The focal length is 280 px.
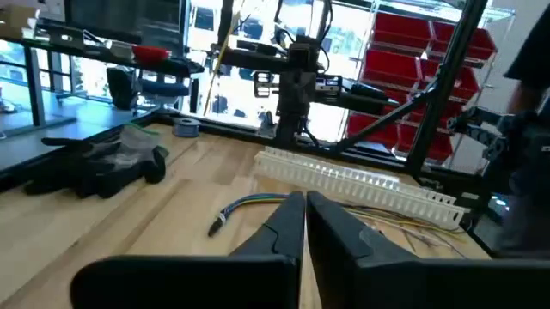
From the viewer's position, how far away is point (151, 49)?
2.165m

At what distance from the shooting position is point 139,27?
327.3 cm

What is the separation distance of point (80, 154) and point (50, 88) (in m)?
4.405

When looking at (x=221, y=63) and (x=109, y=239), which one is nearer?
(x=109, y=239)

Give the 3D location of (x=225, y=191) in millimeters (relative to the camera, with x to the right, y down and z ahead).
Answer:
(-92, 61, 495)

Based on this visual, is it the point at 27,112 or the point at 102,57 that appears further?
the point at 27,112

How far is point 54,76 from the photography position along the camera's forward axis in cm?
369.6

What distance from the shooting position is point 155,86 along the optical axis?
3402 mm

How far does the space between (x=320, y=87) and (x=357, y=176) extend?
20.6cm

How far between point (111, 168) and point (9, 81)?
3.995 meters

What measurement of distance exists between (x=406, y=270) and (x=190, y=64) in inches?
93.59

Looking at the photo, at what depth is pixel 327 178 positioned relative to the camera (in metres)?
0.553

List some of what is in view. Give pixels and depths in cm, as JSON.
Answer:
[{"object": "gloves", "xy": [102, 163], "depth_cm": 43.9}, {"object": "strip", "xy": [361, 182], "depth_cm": 53.6}]

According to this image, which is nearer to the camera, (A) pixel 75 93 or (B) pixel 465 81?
(B) pixel 465 81

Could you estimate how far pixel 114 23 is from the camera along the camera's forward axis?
10.660 ft

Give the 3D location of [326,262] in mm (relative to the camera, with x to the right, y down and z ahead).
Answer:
(14, 30, 80)

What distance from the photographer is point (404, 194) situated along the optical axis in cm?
52.0

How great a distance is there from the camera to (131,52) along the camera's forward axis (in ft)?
7.114
